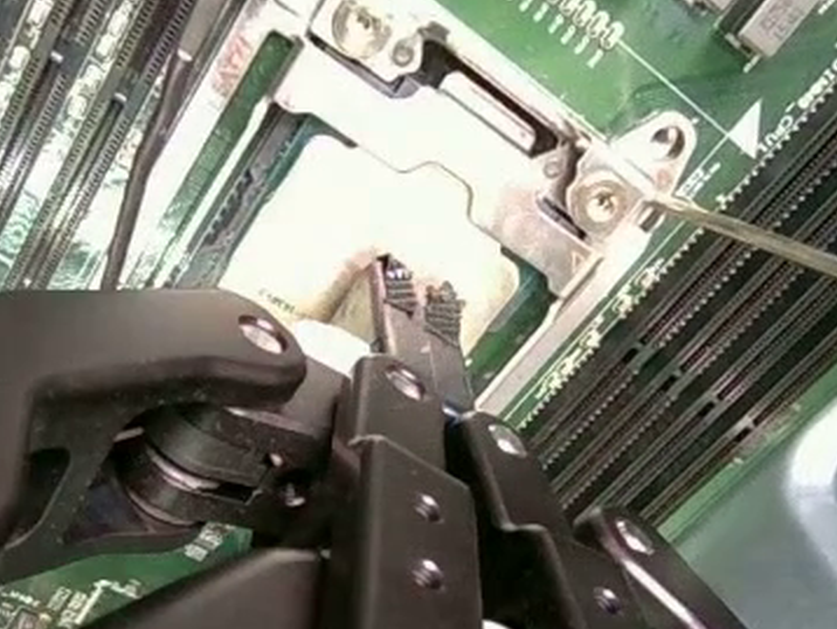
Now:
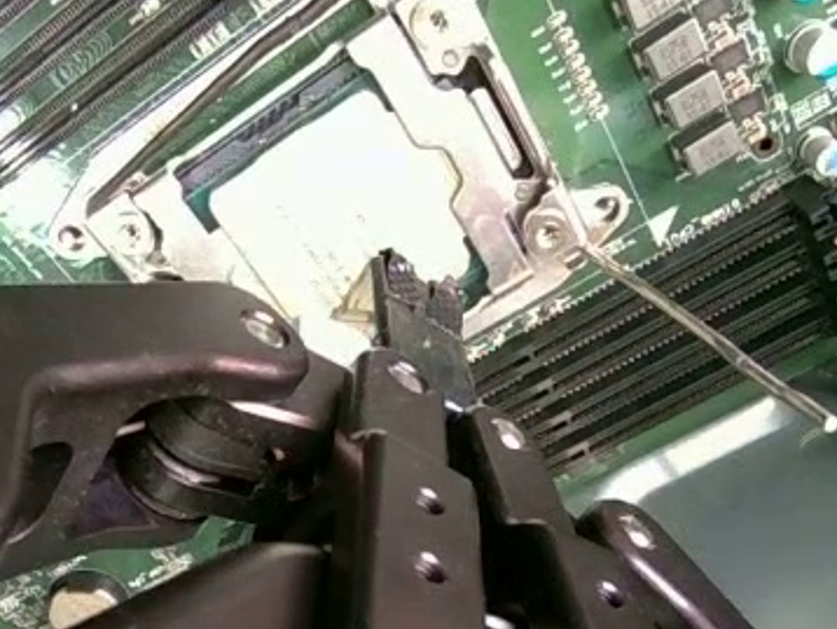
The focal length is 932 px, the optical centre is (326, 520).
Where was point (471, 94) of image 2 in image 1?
[441, 86]
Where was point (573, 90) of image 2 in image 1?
[569, 23]
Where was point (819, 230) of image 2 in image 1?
out of view
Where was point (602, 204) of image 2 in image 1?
[659, 139]
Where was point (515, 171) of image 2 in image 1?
[532, 149]
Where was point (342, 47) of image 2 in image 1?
[271, 101]
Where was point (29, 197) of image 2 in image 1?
hidden
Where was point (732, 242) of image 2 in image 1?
out of view
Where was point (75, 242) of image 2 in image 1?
hidden
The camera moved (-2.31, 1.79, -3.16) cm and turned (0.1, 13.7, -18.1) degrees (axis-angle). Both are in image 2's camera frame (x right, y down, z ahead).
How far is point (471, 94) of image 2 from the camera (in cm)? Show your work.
Match in image 1: (441, 86)
Lens distortion: small
With the camera's turn undone = (441, 86) rotated by (-0.1, -13.7, 18.1) degrees = (348, 117)
Shift in x = 348 − 471 = -123 px
Pixels from centre = 348 − 326 = 22 px
Depth = (focal length × move right − pixels from centre × move ahead) / shift = (932 × (-2.31) − 22 × (-3.16)) / (-123) = (-2152.92 − (-69.52)) / (-123) = -2083.4 / (-123) = 16.9 cm
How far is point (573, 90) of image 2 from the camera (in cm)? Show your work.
Match in image 1: (569, 23)
Lens distortion: small
With the camera's turn undone = (569, 23) rotated by (-0.1, -13.7, 18.1) degrees = (478, 111)
Shift in x = 478 − 573 = -95 px
Pixels from centre = 478 − 326 = 152 px
Depth = (focal length × move right − pixels from centre × move ahead) / shift = (932 × (-2.31) − 152 × (-3.16)) / (-95) = (-2152.92 − (-480.32)) / (-95) = -1672.6 / (-95) = 17.6 cm
